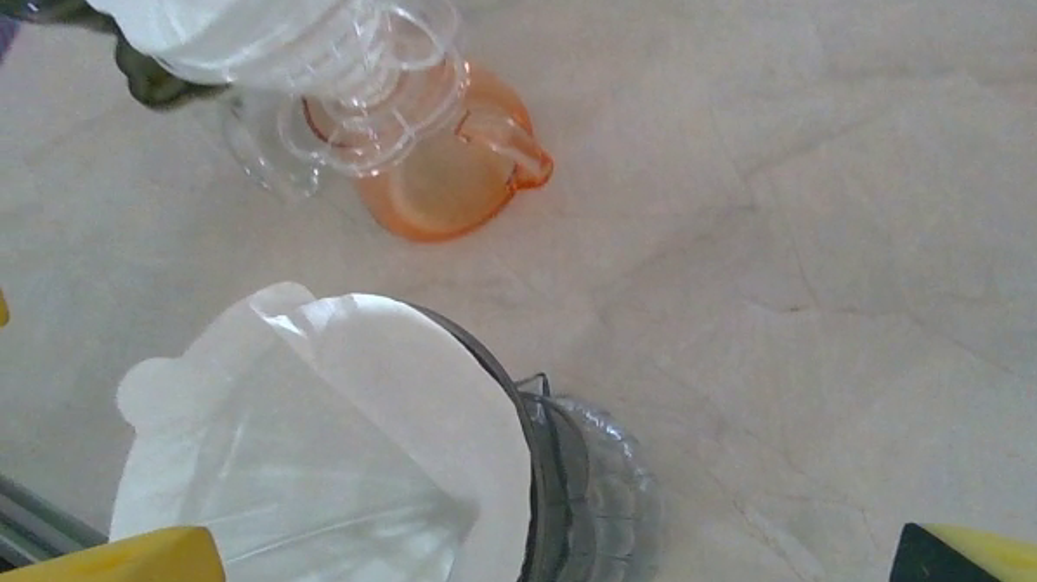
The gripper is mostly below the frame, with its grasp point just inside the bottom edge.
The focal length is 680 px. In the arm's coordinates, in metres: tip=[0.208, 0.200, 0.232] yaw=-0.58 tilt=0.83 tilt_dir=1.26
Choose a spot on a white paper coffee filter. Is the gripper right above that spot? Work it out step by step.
White paper coffee filter: pixel (344, 449)
Where the gripper would land: (702, 546)
Error right in the picture ≈ -0.085 m
Error up in the picture ≈ 0.028 m
Picture right, in the arm's axes = (cos(yaw), sin(yaw)) = (cos(-0.58), sin(-0.58)) = (0.836, -0.548)
Picture up, in the arm's axes = (-sin(yaw), cos(yaw)) = (0.548, 0.836)
Move = error right * picture right + error up * picture up = -0.085 * (0.836, -0.548) + 0.028 * (0.548, 0.836) = (-0.056, 0.070) m
Target = tip + move = (0.208, 0.200) + (-0.056, 0.070) = (0.152, 0.270) m
Distance to move = sqrt((-0.056)^2 + 0.070^2) = 0.090 m
Lined up (within 0.02 m)? 0.090 >= 0.02, so no
